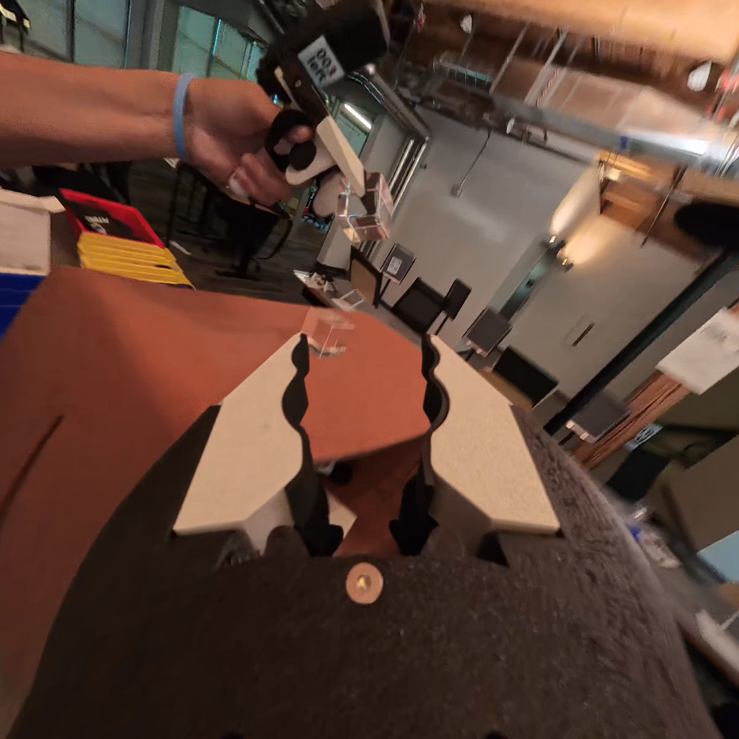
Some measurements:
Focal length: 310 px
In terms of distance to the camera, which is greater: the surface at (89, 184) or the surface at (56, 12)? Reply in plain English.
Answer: I'd go with the surface at (56, 12).
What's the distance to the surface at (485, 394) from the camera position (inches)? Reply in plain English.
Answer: 3.8 inches, roughly.
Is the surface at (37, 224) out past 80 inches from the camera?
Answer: No
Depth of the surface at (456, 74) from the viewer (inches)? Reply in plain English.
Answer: Roughly 117.6 inches.
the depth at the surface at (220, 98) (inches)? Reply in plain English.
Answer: About 10.7 inches from the camera.
